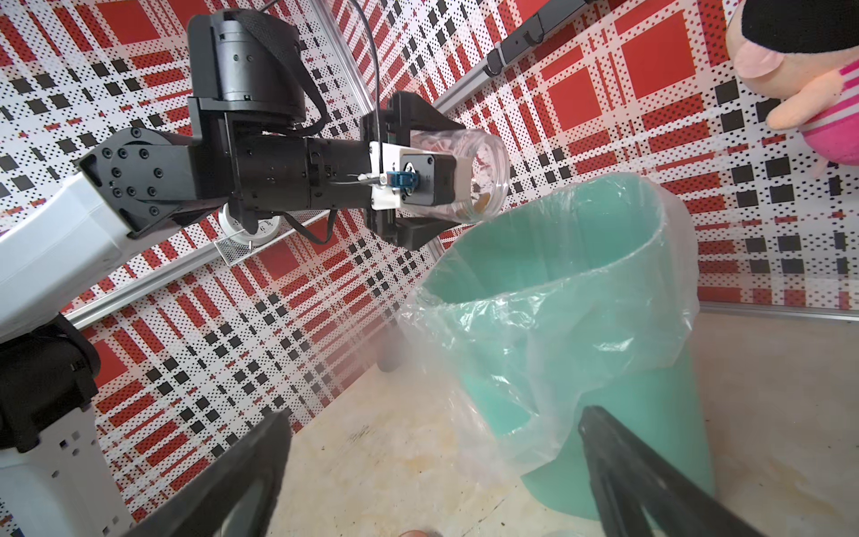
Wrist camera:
end effector approach distance the bin near (605, 222): 9.7 inches
gripper advance to level with the loose liner near (488, 334): 3.9 inches
required lateral move for the bin near (605, 222): Right
